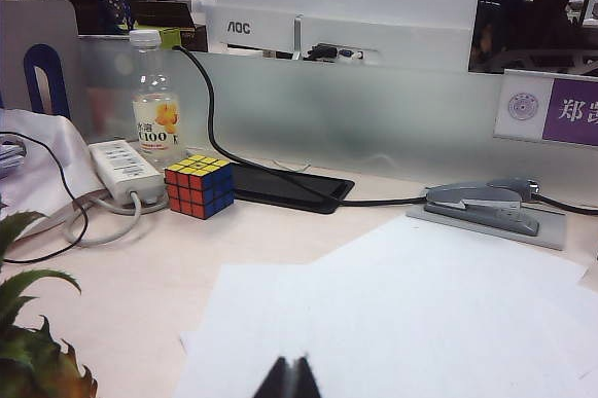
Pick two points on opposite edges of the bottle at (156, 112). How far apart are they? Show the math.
Actual size ≈ 19.6 cm
Opposite edges: (147, 30), (163, 167)
Size in the image = √((163 - 147)² + (167 - 30)²) = 138 px
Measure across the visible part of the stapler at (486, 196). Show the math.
Actual size ≈ 5.2 cm
Opposite edges: (480, 223), (490, 181)
Size in the image = √((490 - 480)² + (223 - 181)²) = 43 px
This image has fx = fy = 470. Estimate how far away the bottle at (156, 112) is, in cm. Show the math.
Distance from the camera = focal length × actual size / size in the image = 470 × 19.6 / 138 = 66.8 cm
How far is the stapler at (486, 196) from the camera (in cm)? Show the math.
Distance from the camera = focal length × actual size / size in the image = 470 × 5.2 / 43 = 56.8 cm
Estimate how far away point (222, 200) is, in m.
0.598
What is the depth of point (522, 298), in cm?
44.5
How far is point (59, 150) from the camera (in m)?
0.623
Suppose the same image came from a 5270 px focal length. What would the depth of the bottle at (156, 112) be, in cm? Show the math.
Distance from the camera = focal length × actual size / size in the image = 5270 × 19.6 / 138 = 748.5 cm
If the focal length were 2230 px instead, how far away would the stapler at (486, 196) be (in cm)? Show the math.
Distance from the camera = focal length × actual size / size in the image = 2230 × 5.2 / 43 = 269.7 cm
